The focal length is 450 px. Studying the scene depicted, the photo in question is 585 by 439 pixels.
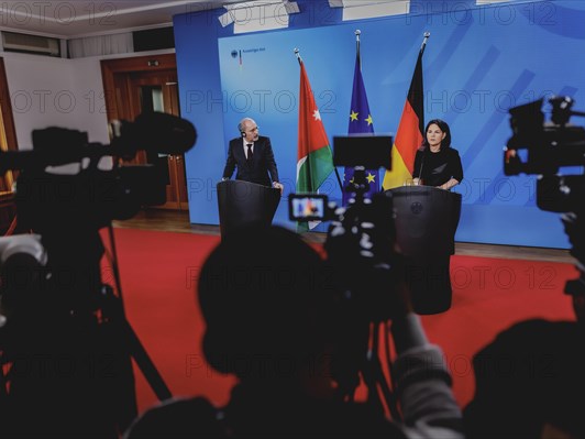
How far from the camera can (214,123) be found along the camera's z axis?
5.55 metres

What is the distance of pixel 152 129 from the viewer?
1202 mm

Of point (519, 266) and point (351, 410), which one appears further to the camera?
point (519, 266)

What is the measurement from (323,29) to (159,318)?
3312mm

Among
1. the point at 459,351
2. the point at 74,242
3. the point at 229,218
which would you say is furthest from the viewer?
the point at 229,218

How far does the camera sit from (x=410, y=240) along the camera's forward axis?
2678mm

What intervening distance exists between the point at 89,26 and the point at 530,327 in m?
6.69

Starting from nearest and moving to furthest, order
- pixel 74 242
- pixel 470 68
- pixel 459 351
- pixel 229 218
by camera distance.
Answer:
pixel 74 242 → pixel 459 351 → pixel 229 218 → pixel 470 68

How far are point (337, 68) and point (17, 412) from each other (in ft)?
13.4

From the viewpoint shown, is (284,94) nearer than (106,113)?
Yes

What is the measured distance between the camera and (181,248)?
4722 millimetres

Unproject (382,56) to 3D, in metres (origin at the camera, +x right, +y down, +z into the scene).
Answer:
(0.89, -1.61, 4.41)

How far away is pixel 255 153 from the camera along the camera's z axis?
4145 mm

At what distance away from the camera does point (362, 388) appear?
221cm

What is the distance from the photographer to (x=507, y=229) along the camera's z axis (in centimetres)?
433

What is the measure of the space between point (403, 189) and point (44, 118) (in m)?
5.88

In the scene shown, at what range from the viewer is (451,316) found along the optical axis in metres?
2.89

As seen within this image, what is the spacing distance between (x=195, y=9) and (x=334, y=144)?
4.64m

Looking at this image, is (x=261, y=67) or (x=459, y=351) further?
(x=261, y=67)

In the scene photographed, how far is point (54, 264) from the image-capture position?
1191 mm

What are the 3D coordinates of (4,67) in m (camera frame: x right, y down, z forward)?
(-3.76, -1.99, 5.85)

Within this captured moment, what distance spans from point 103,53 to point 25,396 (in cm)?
619

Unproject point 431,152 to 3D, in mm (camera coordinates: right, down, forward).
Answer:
(1090, -525, 3491)
